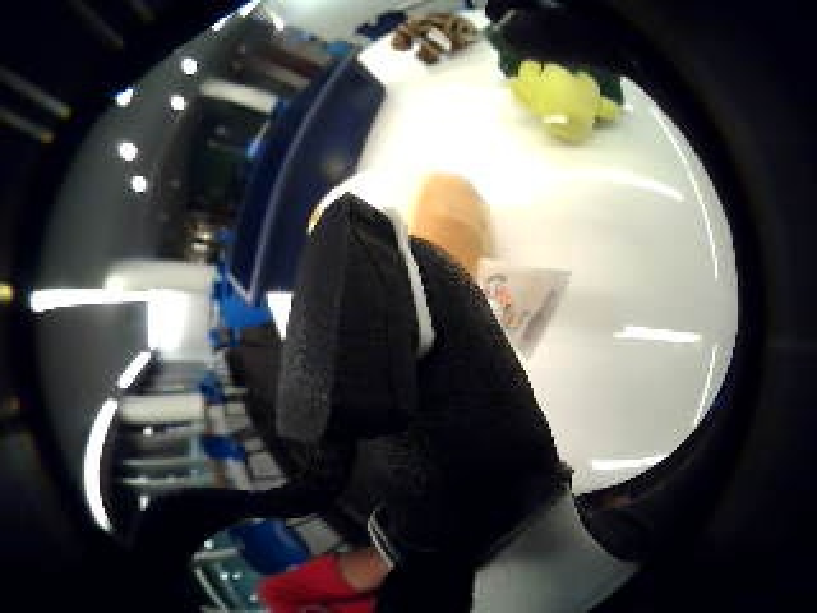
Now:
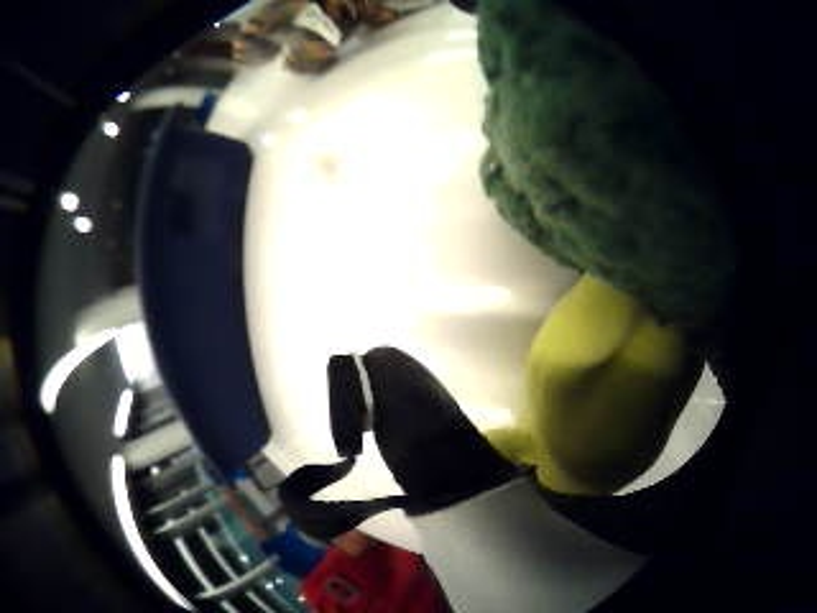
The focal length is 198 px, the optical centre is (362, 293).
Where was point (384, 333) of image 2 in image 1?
[455, 105]
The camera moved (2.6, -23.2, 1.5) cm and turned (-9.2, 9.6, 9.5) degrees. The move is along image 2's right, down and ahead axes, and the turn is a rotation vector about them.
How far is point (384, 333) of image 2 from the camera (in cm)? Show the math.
In image 1: (455, 105)
Lens distortion: too large to triangulate
Estimated depth ≈ 9.4 cm
